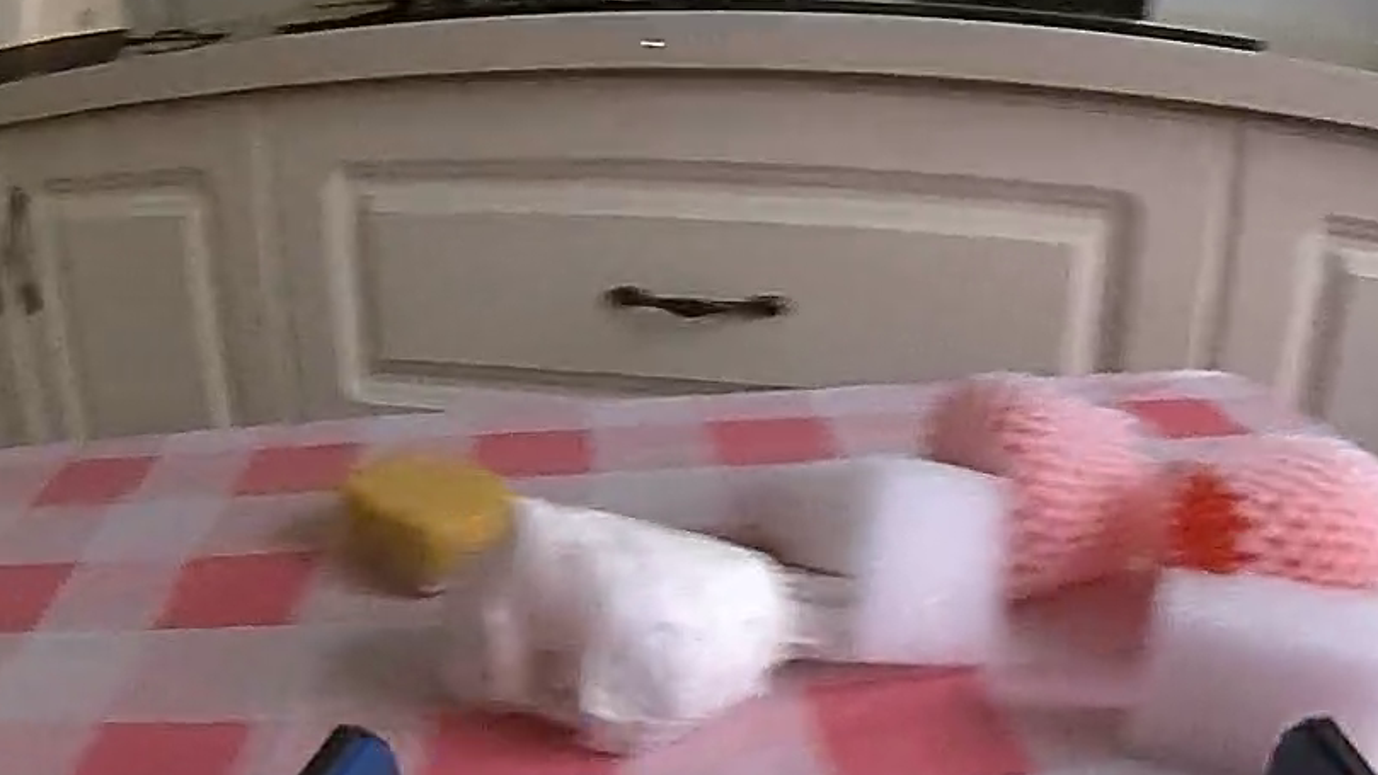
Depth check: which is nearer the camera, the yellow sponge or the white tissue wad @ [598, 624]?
white tissue wad

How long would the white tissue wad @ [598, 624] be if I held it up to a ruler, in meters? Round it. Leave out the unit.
0.09

